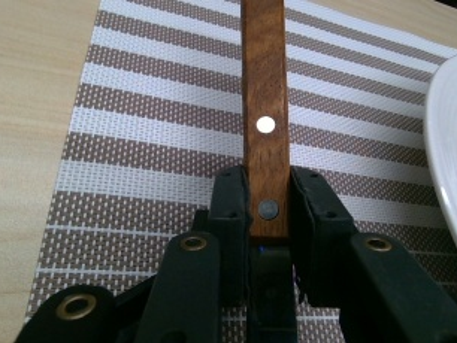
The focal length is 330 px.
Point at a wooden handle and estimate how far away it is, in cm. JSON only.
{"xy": [265, 102], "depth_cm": 9.8}
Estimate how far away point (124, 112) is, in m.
0.123
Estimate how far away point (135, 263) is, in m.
0.099
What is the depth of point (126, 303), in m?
0.066
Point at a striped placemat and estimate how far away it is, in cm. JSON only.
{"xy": [156, 136], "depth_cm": 12.3}
